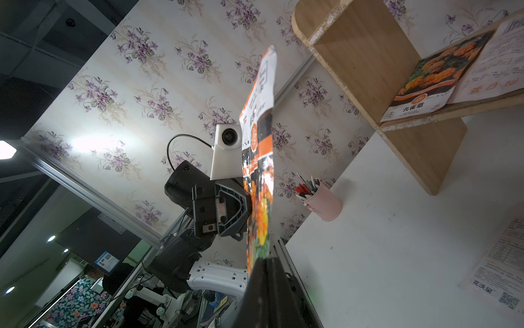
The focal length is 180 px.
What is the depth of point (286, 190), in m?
0.79
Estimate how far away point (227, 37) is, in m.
0.68
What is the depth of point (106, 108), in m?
0.63
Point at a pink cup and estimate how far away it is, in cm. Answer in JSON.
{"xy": [324, 204], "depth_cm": 60.5}
